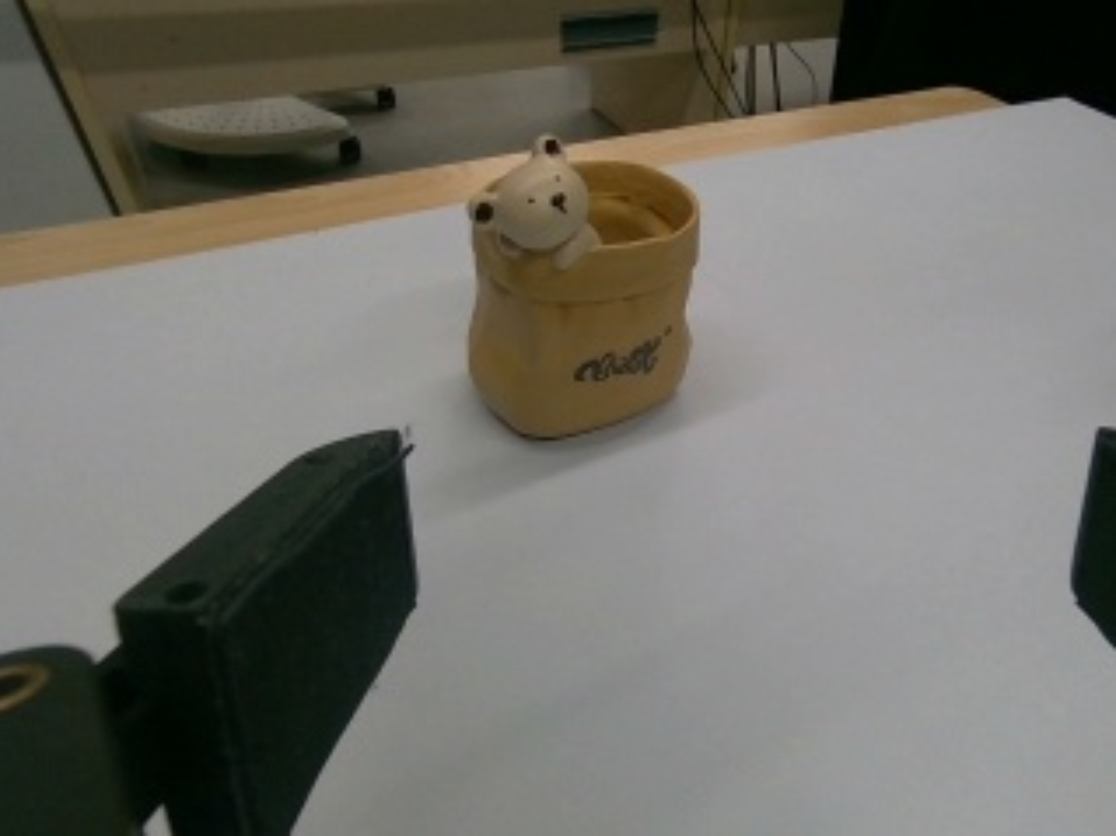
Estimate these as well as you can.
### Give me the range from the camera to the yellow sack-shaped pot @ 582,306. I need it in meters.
0.245

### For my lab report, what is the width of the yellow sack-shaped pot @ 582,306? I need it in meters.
0.073

